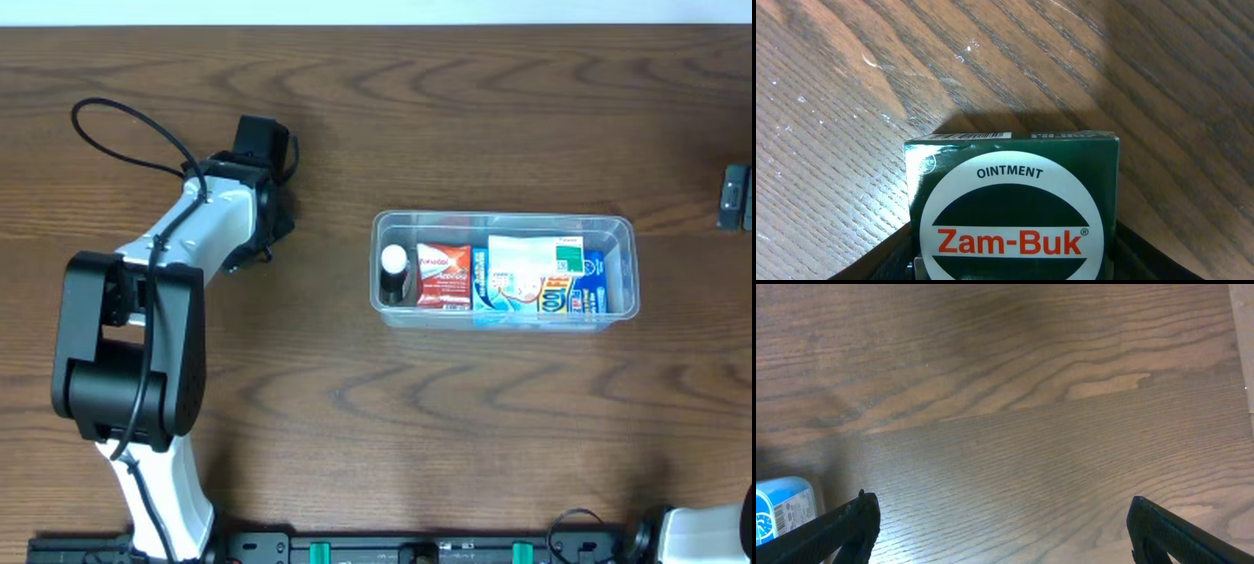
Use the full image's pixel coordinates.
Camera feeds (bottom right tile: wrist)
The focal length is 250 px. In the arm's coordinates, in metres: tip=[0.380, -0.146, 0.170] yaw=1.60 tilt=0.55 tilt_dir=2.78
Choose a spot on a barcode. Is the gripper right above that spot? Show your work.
Barcode: at (780, 517)
Spot straight below the gripper: (965, 468)
Gap right in the picture ≈ -0.146 m
Gap up in the picture ≈ -0.032 m
Picture right, in the arm's axes = (cos(yaw), sin(yaw)) = (cos(1.60), sin(1.60)) = (-0.029, 1.000)
Picture up, in the arm's axes = (-sin(yaw), cos(yaw)) = (-1.000, -0.029)
Move = gap right × picture right + gap up × picture up = -0.146 × (-0.029, 1.000) + (-0.032) × (-1.000, -0.029) = (0.036, -0.145) m
New position = tip + move = (0.380, -0.146) + (0.036, -0.145) = (0.416, -0.291) m
Distance to move = √(0.036² + (-0.145)²) = 0.149 m
Lined up (within 0.02 m)? 0.149 ≥ 0.02, so no
